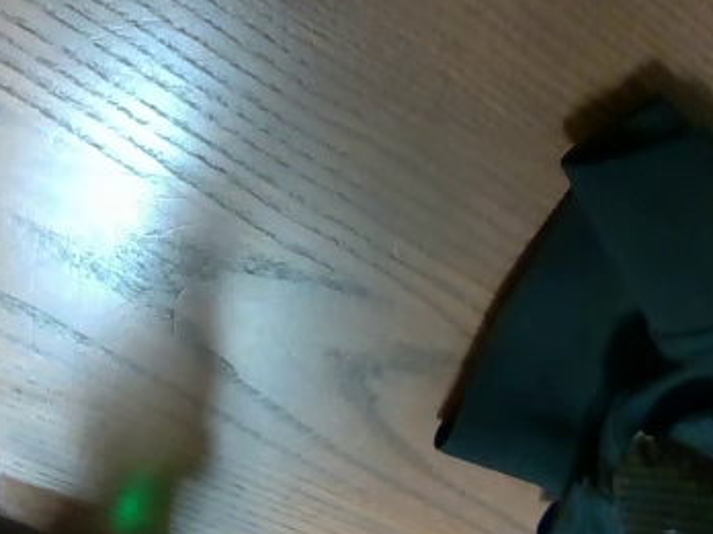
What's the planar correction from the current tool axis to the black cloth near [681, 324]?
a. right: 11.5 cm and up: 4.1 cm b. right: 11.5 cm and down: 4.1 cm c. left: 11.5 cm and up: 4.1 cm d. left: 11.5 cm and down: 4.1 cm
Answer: b.
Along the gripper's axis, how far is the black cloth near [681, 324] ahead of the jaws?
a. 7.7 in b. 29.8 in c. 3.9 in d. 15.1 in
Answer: c.
